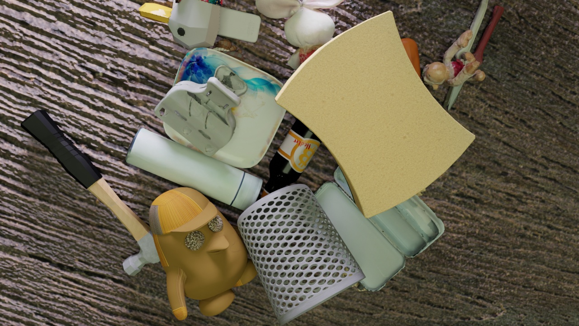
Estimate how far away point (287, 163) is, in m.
0.710
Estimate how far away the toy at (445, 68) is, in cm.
71.8
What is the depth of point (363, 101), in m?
0.577
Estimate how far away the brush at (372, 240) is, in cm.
78.3
